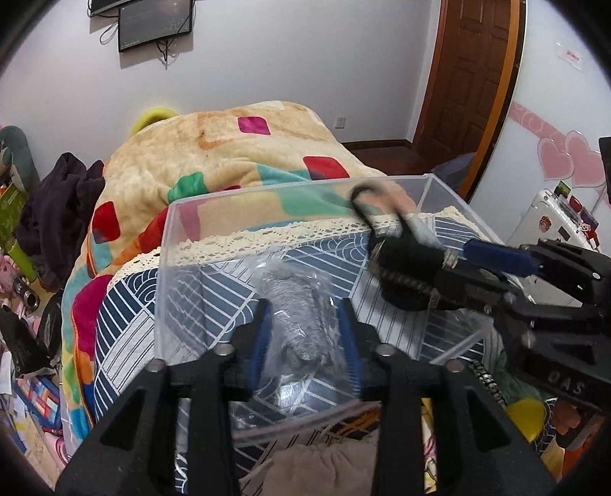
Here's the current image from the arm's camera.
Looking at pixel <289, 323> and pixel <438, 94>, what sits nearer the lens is pixel <289, 323>.
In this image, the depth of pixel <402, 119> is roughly 182.9 centimetres.
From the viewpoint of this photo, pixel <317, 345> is 15.0 centimetres away.
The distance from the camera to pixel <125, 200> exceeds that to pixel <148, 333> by 23.4 centimetres.
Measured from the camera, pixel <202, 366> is 6.8 centimetres away.
